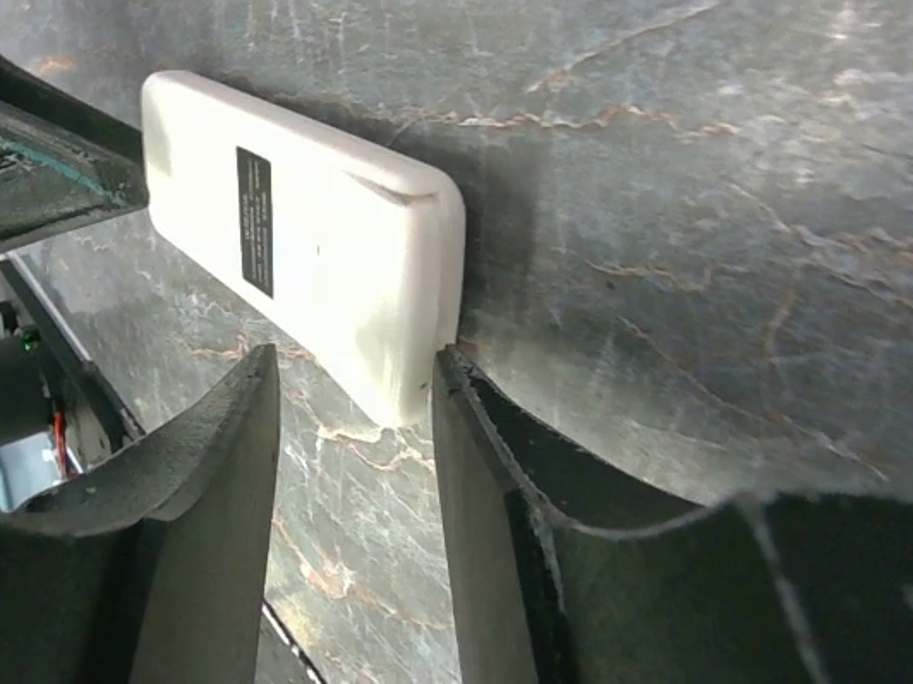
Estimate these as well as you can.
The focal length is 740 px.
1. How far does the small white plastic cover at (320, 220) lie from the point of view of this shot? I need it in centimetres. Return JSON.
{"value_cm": 16.5}
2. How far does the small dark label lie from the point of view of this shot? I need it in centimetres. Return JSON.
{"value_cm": 18.2}
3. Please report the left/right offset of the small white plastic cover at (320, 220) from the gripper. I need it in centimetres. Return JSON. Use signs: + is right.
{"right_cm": -0.8}
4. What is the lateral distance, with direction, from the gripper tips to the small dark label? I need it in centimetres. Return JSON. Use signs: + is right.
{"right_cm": -2.5}
